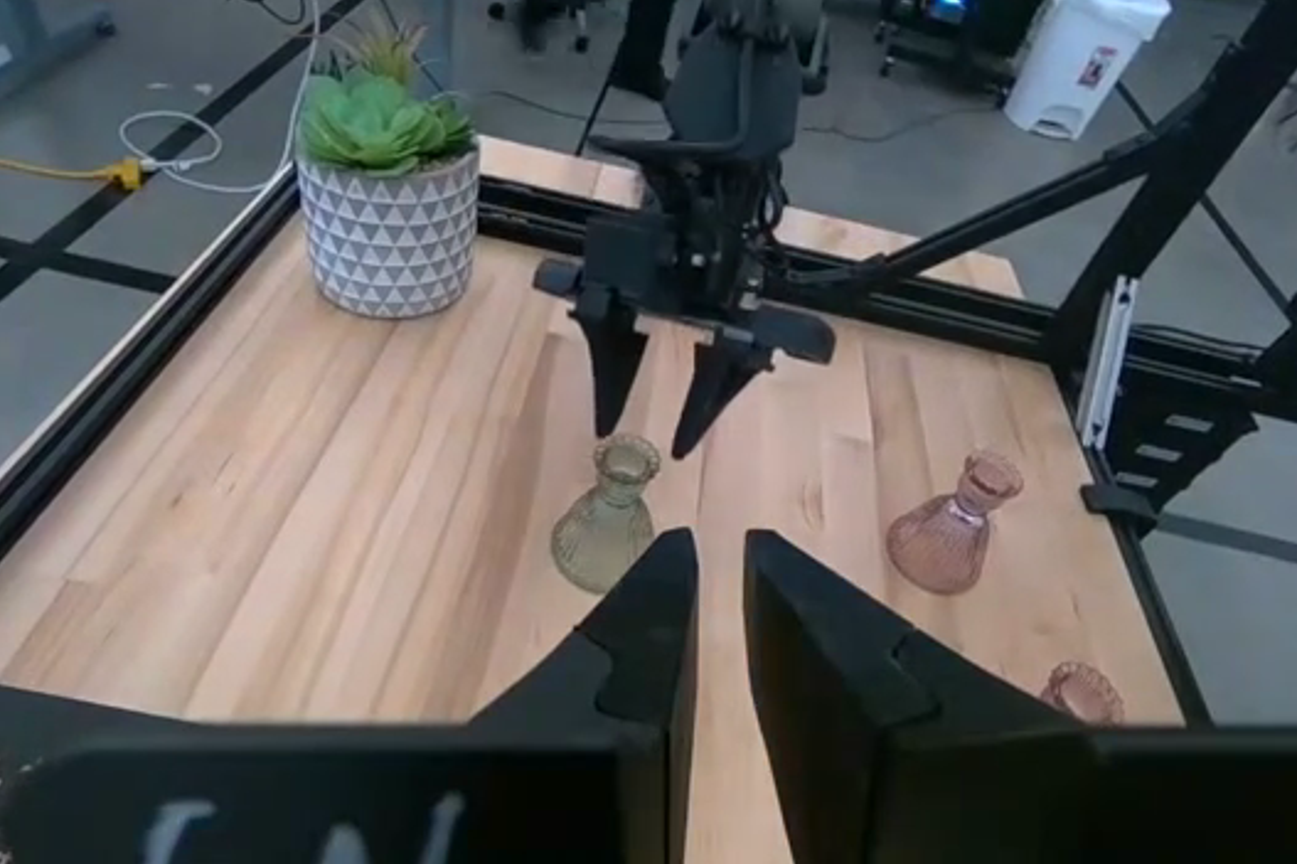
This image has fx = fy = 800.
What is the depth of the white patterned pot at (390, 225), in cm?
58.7
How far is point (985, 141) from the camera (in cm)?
335.2
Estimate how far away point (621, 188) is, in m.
0.84
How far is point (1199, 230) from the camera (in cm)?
299.6
